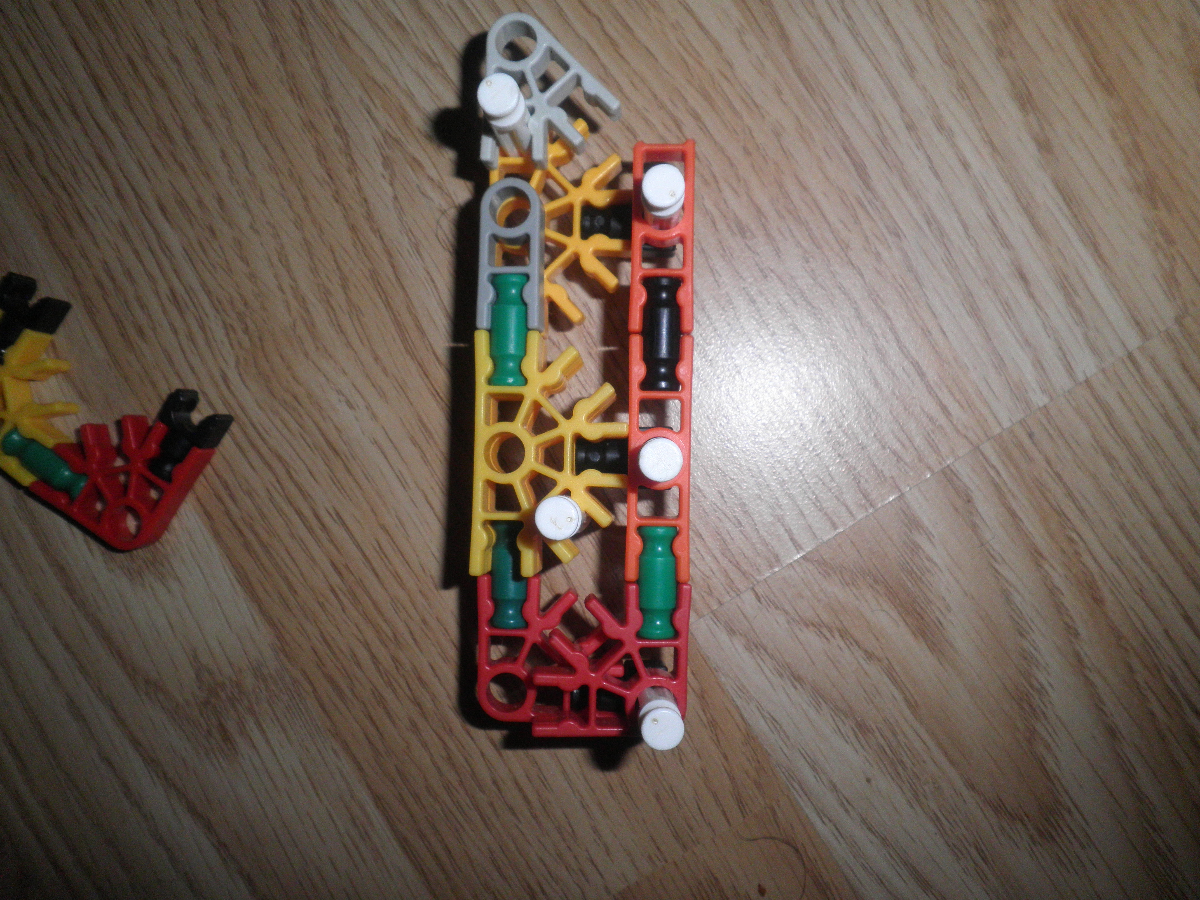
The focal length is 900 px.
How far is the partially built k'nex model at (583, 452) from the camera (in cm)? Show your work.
Endpoints: (537, 22), (537, 735)
Actual size ≈ 11.4 cm
Size in pixels = 735 - 22 = 713 px
Depth = focal length * actual size / size in pixels = 900 * 11.4 / 713 = 14.4 cm
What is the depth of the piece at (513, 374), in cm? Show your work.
Endpoints: (546, 27), (536, 735)
Actual size ≈ 11.3 cm
Size in pixels = sqrt((546 - 536)^2 + (735 - 27)^2) = 708 px
Depth = focal length * actual size / size in pixels = 900 * 11.3 / 708 = 14.4 cm
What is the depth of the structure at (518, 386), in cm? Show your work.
Endpoints: (546, 28), (536, 736)
Actual size ≈ 11.3 cm
Size in pixels = sqrt((546 - 536)^2 + (736 - 28)^2) = 708 px
Depth = focal length * actual size / size in pixels = 900 * 11.3 / 708 = 14.4 cm
